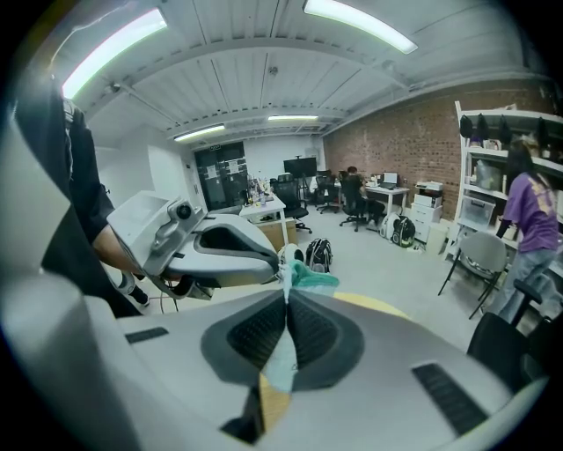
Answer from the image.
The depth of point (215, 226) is 0.15 m.
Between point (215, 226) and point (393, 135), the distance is 3.62 m.
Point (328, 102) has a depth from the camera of 2.62 m.
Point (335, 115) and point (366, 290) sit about 4.31 m from each other.
